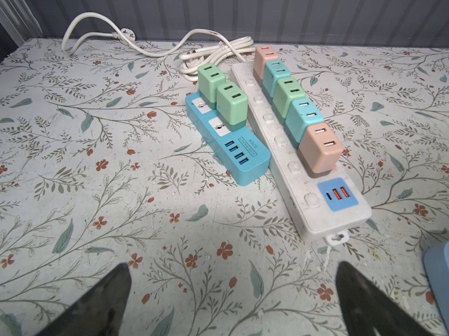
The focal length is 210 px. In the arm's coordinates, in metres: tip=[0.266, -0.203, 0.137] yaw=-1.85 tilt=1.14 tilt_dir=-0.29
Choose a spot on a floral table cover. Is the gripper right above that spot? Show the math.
Floral table cover: at (83, 180)
Where the gripper would land: (226, 306)
Gap right in the picture ≈ -0.184 m
Gap up in the picture ≈ 0.127 m
Picture right, in the arm's axes = (cos(yaw), sin(yaw)) = (cos(-1.85), sin(-1.85)) = (-0.276, -0.961)
Picture up, in the arm's axes = (-sin(yaw), cos(yaw)) = (0.961, -0.276)
Move = gap right × picture right + gap up × picture up = -0.184 × (-0.276, -0.961) + 0.127 × (0.961, -0.276) = (0.173, 0.142) m
New position = tip + move = (0.266, -0.203) + (0.173, 0.142) = (0.439, -0.061) m
Distance to move = √(0.173² + 0.142²) = 0.224 m
Lined up (within 0.02 m)? 0.224 ≥ 0.02, so no
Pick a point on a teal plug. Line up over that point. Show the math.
Teal plug: at (304, 115)
Where the gripper would land: (226, 306)
Gap right in the picture ≈ 0.088 m
Gap up in the picture ≈ 0.165 m
Picture right, in the arm's axes = (cos(yaw), sin(yaw)) = (cos(-1.85), sin(-1.85)) = (-0.276, -0.961)
Picture up, in the arm's axes = (-sin(yaw), cos(yaw)) = (0.961, -0.276)
Move = gap right × picture right + gap up × picture up = 0.088 × (-0.276, -0.961) + 0.165 × (0.961, -0.276) = (0.134, -0.130) m
New position = tip + move = (0.266, -0.203) + (0.134, -0.130) = (0.400, -0.333) m
Distance to move = √(0.134² + (-0.130)²) = 0.187 m
Lined up to begin with (within 0.02 m)? 0.187 ≥ 0.02, so no
